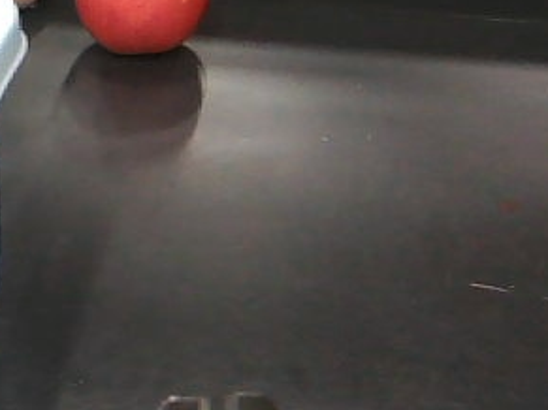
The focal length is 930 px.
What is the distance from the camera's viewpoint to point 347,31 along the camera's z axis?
2.534 ft

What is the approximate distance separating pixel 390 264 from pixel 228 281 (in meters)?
0.092

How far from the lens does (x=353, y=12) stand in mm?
804

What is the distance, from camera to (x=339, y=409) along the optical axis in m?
0.426

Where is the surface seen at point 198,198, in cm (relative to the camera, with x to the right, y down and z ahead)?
(-4.6, -0.4, 55.9)

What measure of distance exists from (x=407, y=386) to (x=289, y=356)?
58 mm

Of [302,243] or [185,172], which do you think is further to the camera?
[185,172]

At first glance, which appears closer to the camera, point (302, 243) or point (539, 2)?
point (302, 243)

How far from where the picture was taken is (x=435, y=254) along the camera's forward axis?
20.87 inches

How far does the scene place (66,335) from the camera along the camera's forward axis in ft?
1.482

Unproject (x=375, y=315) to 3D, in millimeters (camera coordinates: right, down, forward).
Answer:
(52, 57, 482)

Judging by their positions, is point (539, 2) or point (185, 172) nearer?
point (185, 172)

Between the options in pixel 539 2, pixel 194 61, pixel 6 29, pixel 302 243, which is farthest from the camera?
pixel 539 2

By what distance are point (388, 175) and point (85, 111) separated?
8.31 inches

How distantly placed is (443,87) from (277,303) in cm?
28.7

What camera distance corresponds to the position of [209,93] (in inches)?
26.37

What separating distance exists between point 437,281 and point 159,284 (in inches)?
5.94

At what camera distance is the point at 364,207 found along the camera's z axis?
56.4 centimetres

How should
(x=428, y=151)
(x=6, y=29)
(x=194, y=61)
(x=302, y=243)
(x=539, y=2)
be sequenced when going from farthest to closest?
(x=539, y=2) > (x=194, y=61) > (x=428, y=151) > (x=302, y=243) > (x=6, y=29)

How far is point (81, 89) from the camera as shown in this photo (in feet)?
2.168

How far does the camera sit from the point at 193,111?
0.646 metres

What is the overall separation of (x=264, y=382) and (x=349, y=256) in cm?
11.3

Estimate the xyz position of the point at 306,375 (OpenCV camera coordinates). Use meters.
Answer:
(0.015, 0.081, 0.442)
